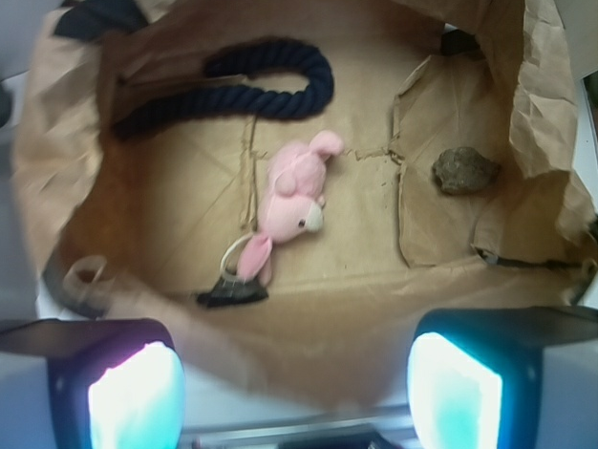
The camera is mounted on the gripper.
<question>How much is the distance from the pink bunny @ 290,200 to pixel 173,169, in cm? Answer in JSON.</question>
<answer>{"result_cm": 9.2}</answer>
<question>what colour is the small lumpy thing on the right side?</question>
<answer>dull brown</answer>
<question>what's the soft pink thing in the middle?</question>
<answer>a small stuffed animal toy</answer>
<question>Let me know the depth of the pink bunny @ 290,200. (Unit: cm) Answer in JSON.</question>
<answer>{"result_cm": 18.9}</answer>
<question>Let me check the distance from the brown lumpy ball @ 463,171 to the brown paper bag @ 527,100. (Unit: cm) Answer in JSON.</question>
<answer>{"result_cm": 7.0}</answer>
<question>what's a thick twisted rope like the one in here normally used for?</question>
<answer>It's used for tying, pulling or securing things.</answer>
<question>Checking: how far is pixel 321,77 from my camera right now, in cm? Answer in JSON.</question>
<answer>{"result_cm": 21.7}</answer>
